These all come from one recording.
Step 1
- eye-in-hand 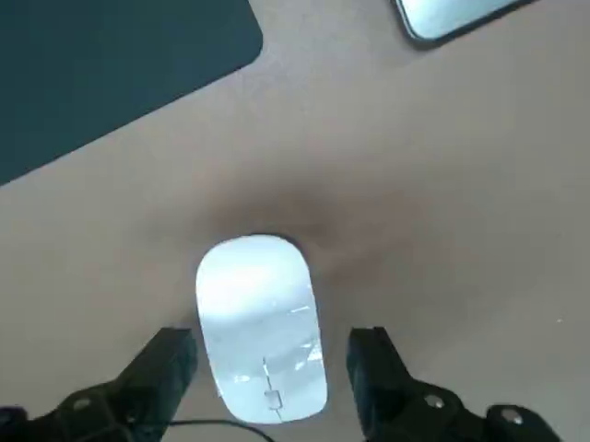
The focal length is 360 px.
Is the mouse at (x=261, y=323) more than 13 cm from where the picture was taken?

yes

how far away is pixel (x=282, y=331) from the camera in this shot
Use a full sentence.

The z-distance from the camera to pixel (x=282, y=331) is 17.7 cm.

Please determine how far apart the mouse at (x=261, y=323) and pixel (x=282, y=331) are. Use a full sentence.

The distance separating the mouse at (x=261, y=323) and pixel (x=282, y=331) is roughly 1.1 cm.

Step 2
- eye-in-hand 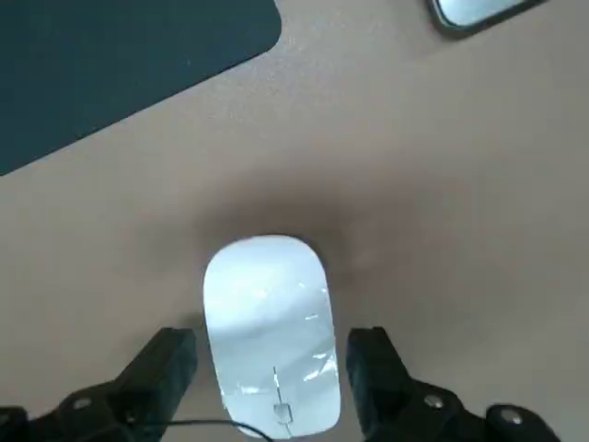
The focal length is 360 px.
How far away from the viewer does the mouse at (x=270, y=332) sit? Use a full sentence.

In camera coordinates, the mouse at (x=270, y=332) has a depth of 15.7 cm.

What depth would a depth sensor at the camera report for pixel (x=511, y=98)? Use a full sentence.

The depth of pixel (x=511, y=98) is 15.4 cm.

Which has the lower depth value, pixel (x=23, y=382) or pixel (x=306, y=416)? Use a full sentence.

Of pixel (x=23, y=382) and pixel (x=306, y=416), the lower depth value goes to pixel (x=306, y=416).

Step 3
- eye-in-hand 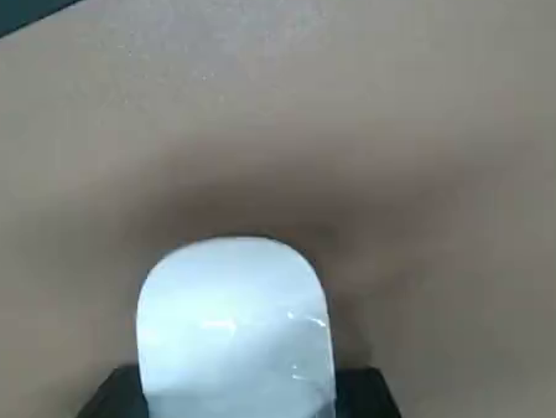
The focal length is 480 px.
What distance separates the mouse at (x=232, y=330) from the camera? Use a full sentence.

In camera coordinates, the mouse at (x=232, y=330) has a depth of 12.8 cm.

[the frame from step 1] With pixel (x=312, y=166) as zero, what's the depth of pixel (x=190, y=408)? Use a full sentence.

Relative to the camera, pixel (x=190, y=408) is deeper than pixel (x=312, y=166) by 3.8 cm.

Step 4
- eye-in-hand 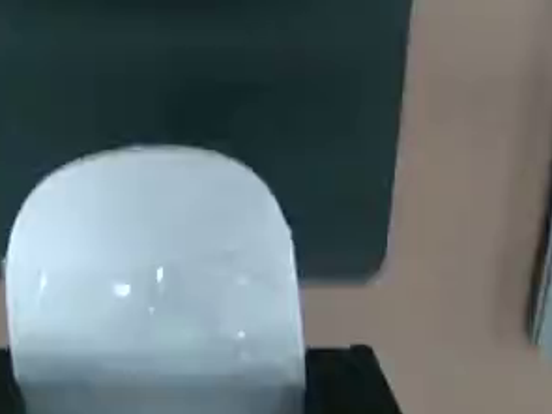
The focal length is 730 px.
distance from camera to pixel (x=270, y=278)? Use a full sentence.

The distance between the camera and pixel (x=270, y=278) comes out to 13.0 cm.

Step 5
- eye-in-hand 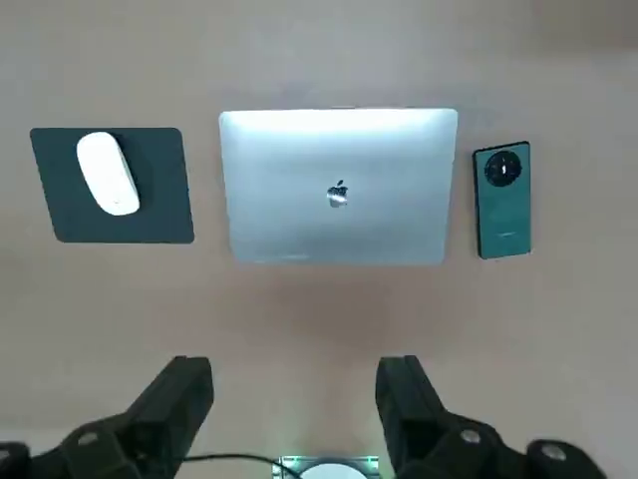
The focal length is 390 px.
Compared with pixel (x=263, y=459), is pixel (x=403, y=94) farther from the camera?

no

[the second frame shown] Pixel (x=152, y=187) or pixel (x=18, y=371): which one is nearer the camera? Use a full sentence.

Of pixel (x=18, y=371) and pixel (x=152, y=187), the one nearer the lens is pixel (x=152, y=187).

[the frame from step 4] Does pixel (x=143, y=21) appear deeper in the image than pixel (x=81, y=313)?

yes

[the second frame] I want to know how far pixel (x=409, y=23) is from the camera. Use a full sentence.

The range from the camera to pixel (x=409, y=23) is 14.9 cm.

